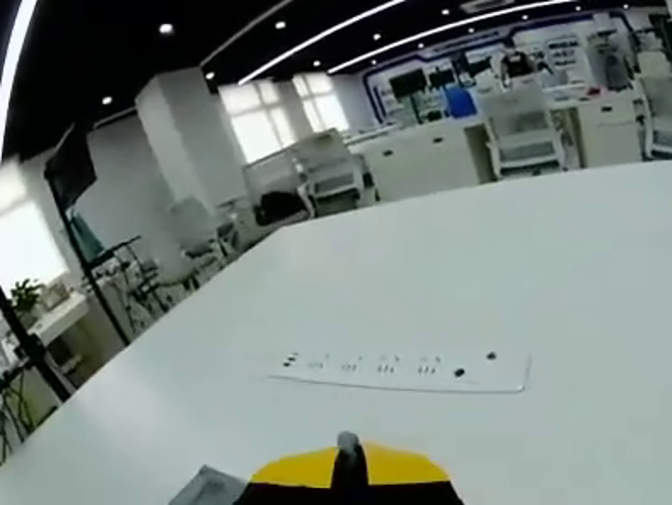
How much is the distance from pixel <63, 255> to pixel <86, 374>, in centimeters? A rough figure will do. 182 cm
I wonder if pixel <268, 164> is further away from the camera than pixel <630, 176>. Answer yes or no. yes
Compare the depth of pixel <86, 374> and pixel <63, 255>; which is closer to the camera? pixel <86, 374>
From where this photo was taken, how far away is pixel <29, 287>, in centimeters? A rough figure will do. 218 cm
